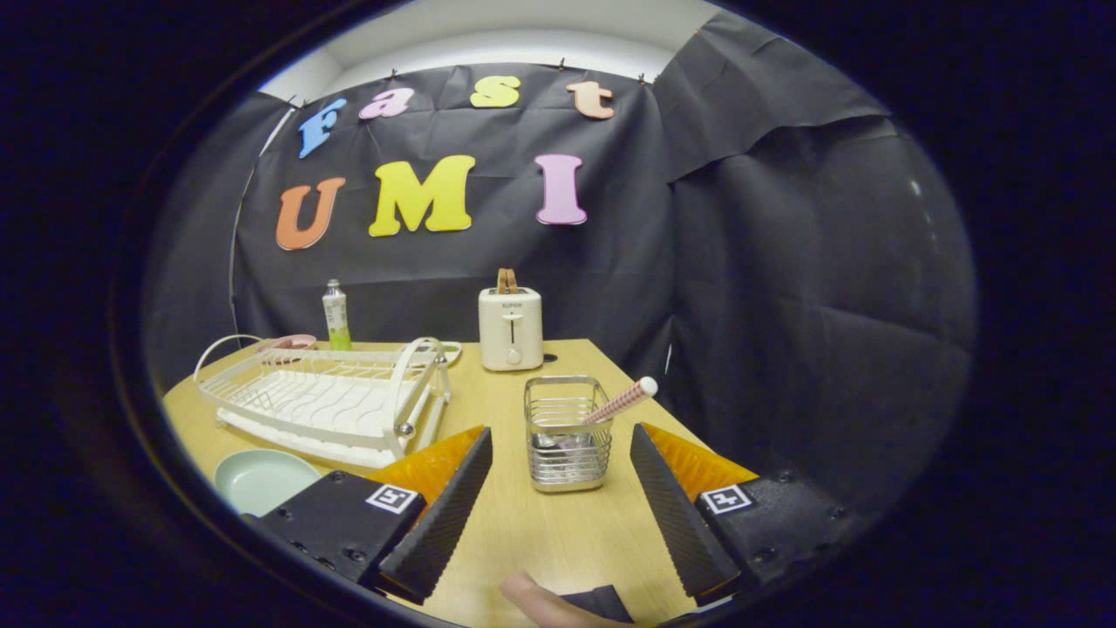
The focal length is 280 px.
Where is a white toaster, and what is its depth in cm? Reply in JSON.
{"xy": [511, 328], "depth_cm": 52.4}
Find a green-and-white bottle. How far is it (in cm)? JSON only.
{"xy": [335, 316], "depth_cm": 50.5}
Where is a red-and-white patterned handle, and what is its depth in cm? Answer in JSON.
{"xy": [621, 401], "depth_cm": 18.8}
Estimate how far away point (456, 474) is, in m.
0.09
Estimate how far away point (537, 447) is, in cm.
21.5
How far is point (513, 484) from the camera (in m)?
0.23
